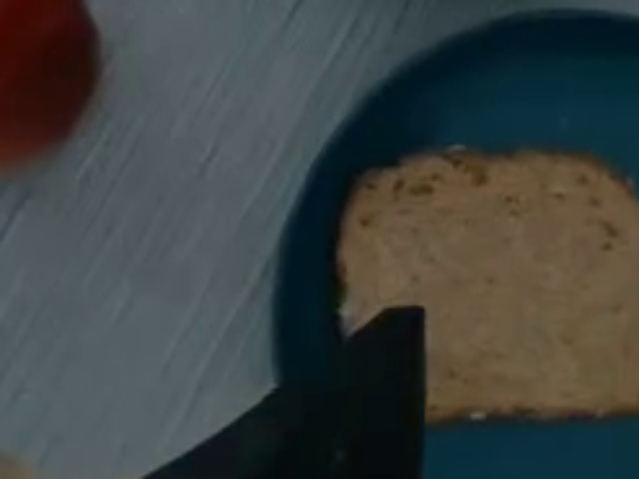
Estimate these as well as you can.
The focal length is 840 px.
how much further back is the point at (120, 420) compared to the point at (404, 446) About 19.8 cm.
Depth to the point at (464, 433), please. Depth: 27.5 cm.
Which lies at the greater depth: the point at (329, 441) or the point at (433, 34)? The farther one is the point at (433, 34).
Straight-line distance, the point at (120, 420) to the point at (433, 34)? The distance is about 16.8 cm.
please estimate depth for the point at (482, 154) The camera is 28.4 cm from the point at (482, 154).
Along the viewing direction, how far away is the point at (428, 128)? Somewhere near 28.5 cm.
